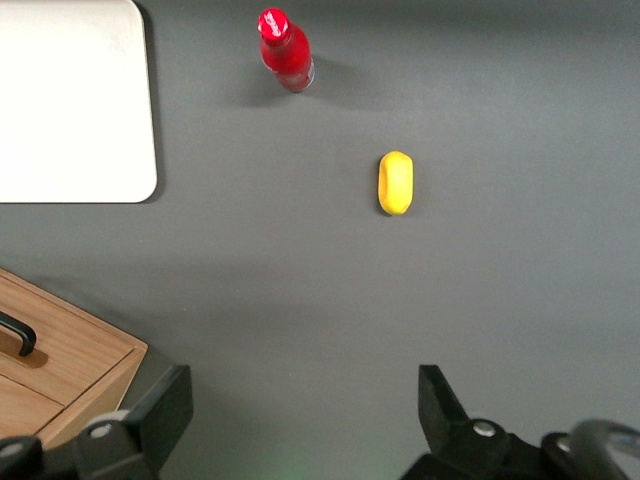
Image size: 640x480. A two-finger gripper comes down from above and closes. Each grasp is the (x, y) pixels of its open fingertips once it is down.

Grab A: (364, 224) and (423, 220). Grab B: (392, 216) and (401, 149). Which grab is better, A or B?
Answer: B

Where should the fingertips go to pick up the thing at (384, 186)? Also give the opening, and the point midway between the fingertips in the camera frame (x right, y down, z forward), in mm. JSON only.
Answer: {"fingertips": [[371, 183], [416, 183]], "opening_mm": 60, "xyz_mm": [93, -77, 517]}

